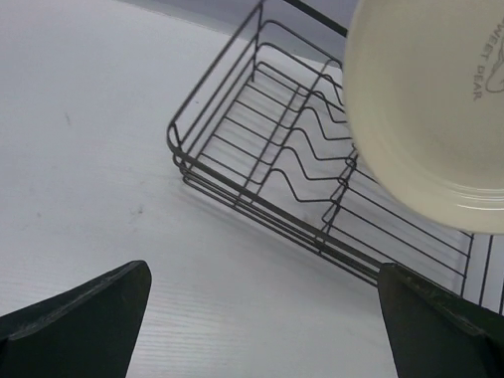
(1) Distance from the jaw tips to the dish rack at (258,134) along the approach axis?
A. 94 cm
B. 31 cm
C. 17 cm
D. 53 cm
Solution: B
(2) Work out how far the gripper fingertips are from the cream plate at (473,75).
A. 8 cm
B. 16 cm
Solution: B
(3) How far laterally do the gripper fingers have to travel to be aligned with the dish rack? No need to be exact.
Solution: left: 2 cm
